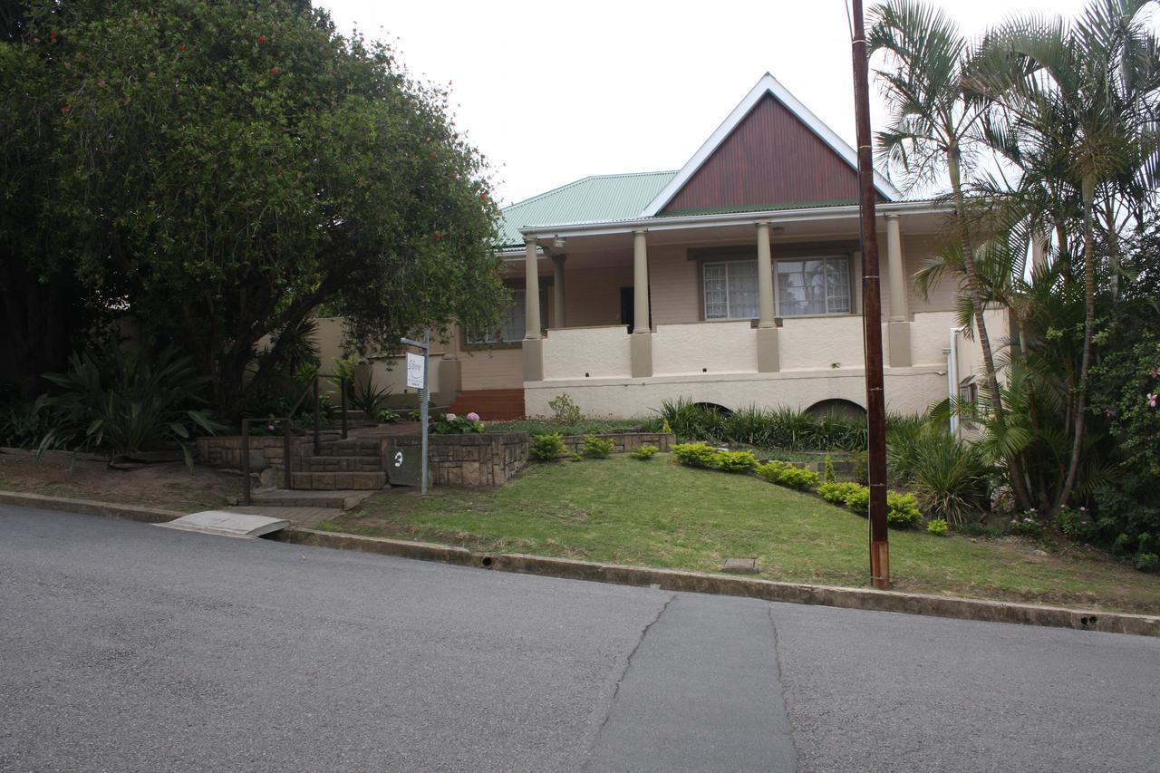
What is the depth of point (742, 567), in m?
9.219
